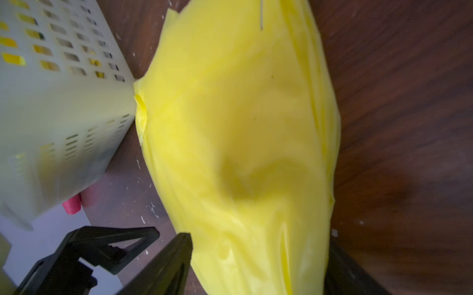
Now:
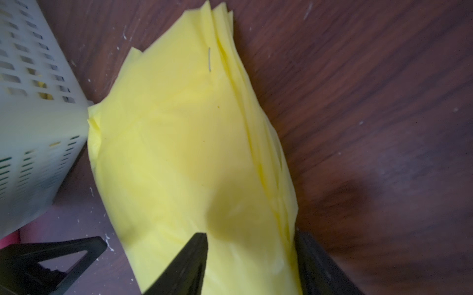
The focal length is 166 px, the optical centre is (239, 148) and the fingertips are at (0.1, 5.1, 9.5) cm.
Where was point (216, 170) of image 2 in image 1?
[271, 154]
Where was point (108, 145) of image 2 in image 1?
[150, 121]
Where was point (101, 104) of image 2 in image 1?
[144, 78]
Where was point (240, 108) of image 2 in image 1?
[305, 77]
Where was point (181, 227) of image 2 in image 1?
[228, 208]
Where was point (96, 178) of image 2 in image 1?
[143, 152]
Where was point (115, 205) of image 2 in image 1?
[161, 179]
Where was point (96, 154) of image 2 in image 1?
[143, 129]
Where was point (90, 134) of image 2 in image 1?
[137, 111]
